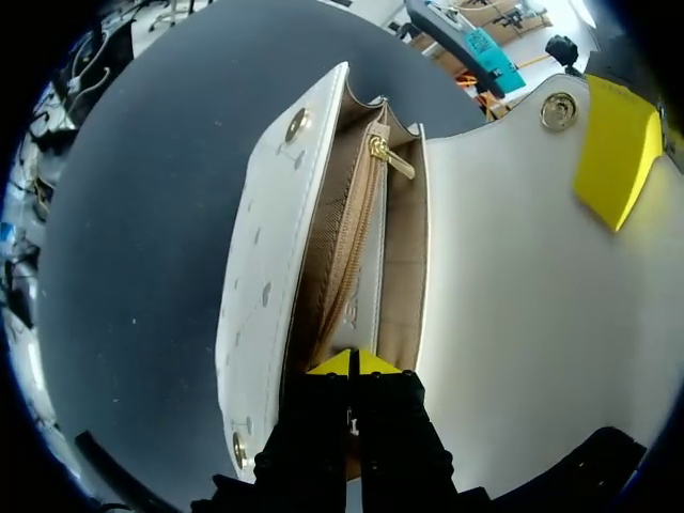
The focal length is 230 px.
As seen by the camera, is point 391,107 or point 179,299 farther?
point 391,107

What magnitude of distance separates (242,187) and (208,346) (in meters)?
0.129

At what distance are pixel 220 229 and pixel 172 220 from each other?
1.69 inches

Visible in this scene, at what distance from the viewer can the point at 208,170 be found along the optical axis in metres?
0.147

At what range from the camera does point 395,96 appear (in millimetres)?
267

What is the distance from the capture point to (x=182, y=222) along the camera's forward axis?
0.136 m

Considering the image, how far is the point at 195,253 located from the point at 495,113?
3.731 meters

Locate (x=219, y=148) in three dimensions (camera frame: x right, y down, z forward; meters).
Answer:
(-0.115, -0.101, 0.151)

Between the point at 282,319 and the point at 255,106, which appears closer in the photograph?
the point at 282,319

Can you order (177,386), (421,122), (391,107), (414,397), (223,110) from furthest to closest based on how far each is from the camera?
(421,122)
(391,107)
(223,110)
(177,386)
(414,397)

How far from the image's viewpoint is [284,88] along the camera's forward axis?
182 millimetres

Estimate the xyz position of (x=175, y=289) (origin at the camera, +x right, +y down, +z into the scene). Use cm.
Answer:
(-13.3, 1.7, 13.1)

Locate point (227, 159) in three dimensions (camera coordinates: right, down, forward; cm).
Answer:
(-10.7, -9.0, 15.5)

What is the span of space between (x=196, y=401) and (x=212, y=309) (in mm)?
82

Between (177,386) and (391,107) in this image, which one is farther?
(391,107)

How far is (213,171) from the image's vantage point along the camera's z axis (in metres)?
0.149

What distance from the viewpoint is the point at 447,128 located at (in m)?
0.326

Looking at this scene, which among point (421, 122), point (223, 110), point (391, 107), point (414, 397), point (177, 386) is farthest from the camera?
point (421, 122)

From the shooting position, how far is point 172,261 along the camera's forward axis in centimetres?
13.1

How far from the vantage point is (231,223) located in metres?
0.157

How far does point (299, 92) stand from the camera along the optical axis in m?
0.190

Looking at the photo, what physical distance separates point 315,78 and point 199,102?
139 millimetres

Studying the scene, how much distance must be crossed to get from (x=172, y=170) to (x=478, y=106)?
0.706 meters
